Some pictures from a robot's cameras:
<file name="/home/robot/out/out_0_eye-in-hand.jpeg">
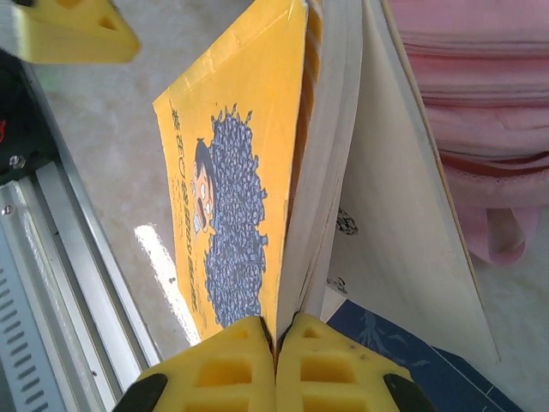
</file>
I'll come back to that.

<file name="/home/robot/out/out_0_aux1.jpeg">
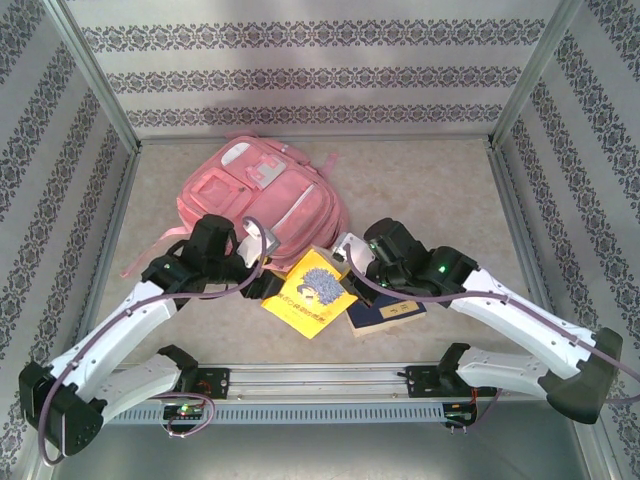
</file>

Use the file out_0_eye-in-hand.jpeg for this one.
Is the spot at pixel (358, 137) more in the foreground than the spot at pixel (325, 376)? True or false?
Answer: False
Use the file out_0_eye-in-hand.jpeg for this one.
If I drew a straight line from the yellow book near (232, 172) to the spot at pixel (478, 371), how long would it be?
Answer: 25.7 cm
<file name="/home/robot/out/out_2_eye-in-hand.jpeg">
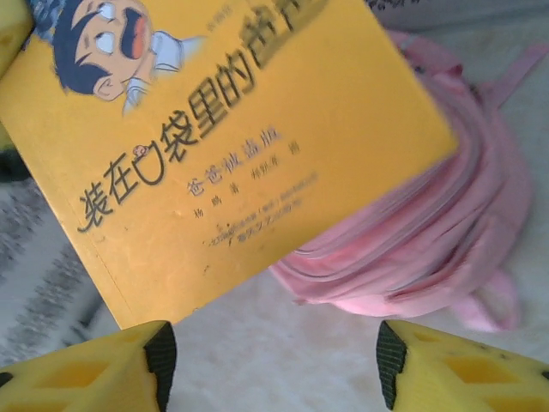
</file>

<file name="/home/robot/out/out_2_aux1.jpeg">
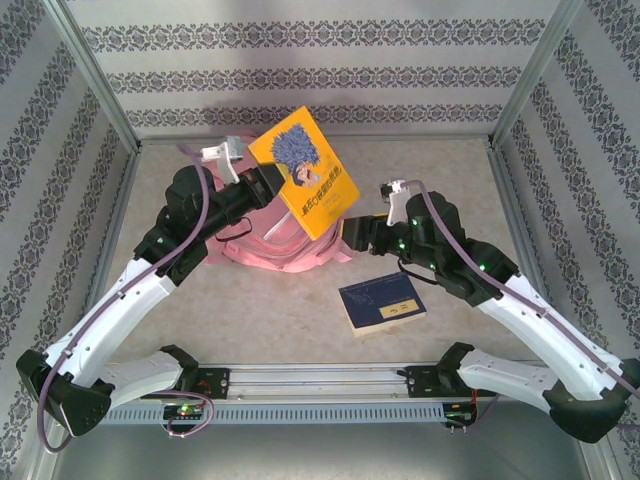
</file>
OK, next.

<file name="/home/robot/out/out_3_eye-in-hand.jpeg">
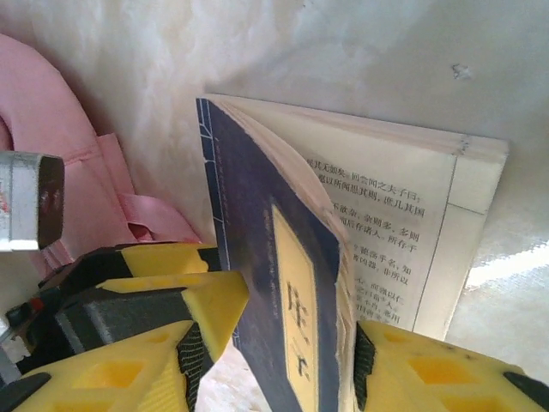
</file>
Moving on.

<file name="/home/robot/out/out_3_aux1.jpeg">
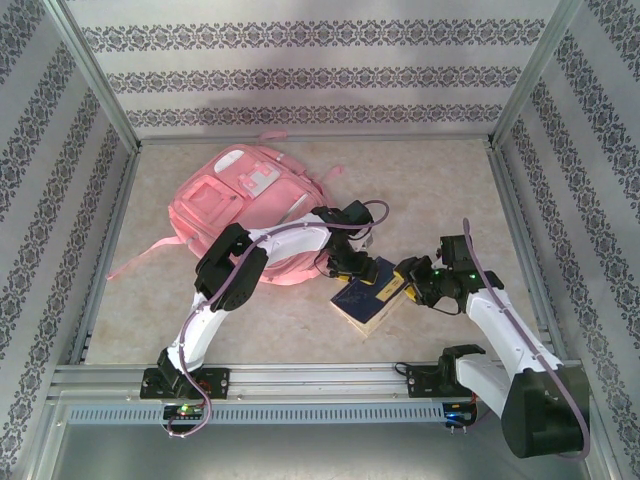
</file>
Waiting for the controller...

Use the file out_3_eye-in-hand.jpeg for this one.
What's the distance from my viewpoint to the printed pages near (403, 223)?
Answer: 12.9 cm
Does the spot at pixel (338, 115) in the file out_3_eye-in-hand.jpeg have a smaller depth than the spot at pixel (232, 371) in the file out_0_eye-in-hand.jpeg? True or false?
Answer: False
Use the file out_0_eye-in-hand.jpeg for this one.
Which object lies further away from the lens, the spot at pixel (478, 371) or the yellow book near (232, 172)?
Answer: The spot at pixel (478, 371)
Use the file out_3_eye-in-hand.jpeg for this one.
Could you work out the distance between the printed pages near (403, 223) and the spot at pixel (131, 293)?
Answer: 11.1 cm
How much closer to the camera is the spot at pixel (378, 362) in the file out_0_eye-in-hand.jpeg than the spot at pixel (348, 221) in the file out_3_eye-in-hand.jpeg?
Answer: 7.7 cm
